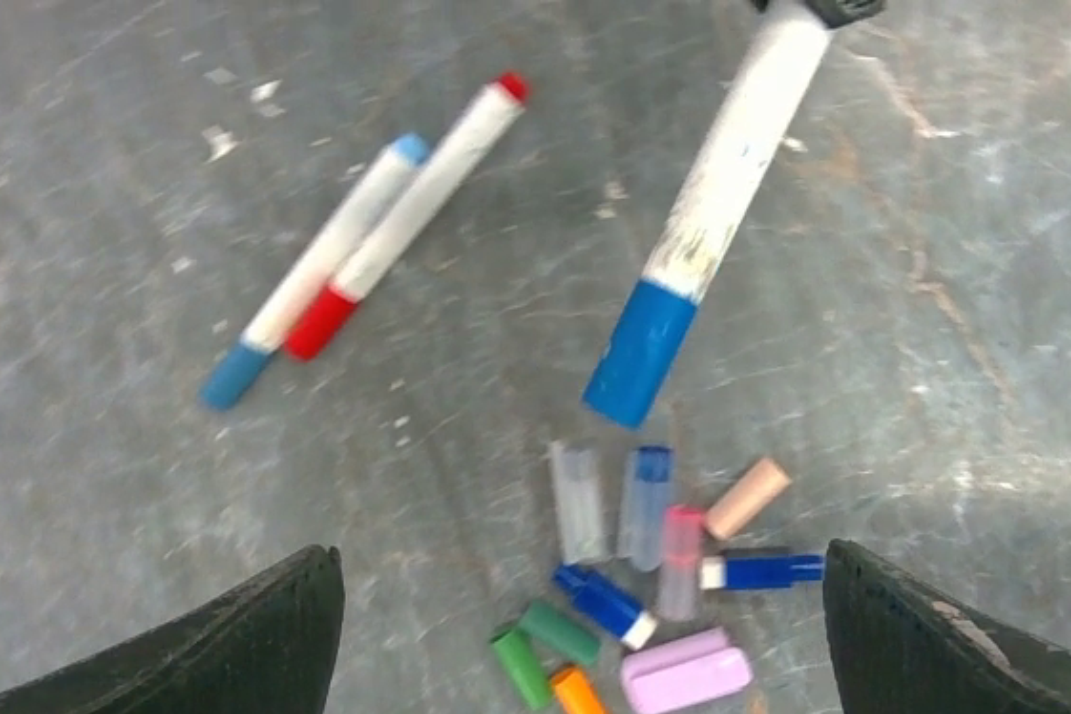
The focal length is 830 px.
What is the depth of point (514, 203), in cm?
28.2
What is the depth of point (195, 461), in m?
0.316
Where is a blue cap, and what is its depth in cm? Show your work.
Location: (653, 323)
Endpoints: (609, 417), (670, 290)
Size in the image = sqrt((670 - 609)^2 + (417 - 290)^2) = 141 px
Physical size: about 3.0 cm
Distance = focal length * physical size / size in the image = 830 * 3.0 / 141 = 17.7 cm
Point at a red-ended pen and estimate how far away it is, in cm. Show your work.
Location: (497, 105)
Endpoints: (292, 354), (520, 77)
Size in the image = sqrt((520 - 292)^2 + (354 - 77)^2) = 359 px
Physical size: about 12.3 cm
Distance = focal length * physical size / size in the image = 830 * 12.3 / 359 = 28.4 cm
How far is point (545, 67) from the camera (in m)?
0.273
